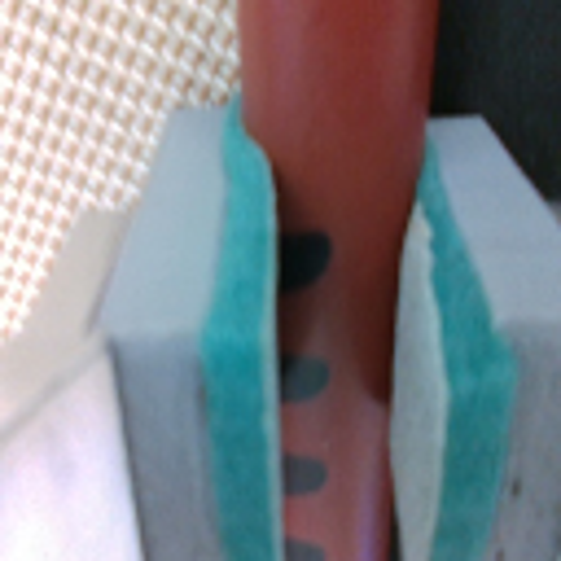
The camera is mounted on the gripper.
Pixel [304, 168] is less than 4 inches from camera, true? Yes.
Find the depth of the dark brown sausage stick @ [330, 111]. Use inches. 2.4 inches.
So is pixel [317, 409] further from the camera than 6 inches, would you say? No.
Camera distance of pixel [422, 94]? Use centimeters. 6.4 centimeters.
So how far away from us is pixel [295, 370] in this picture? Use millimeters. 73 millimeters.
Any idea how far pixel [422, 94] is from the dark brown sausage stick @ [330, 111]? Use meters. 0.012 meters.
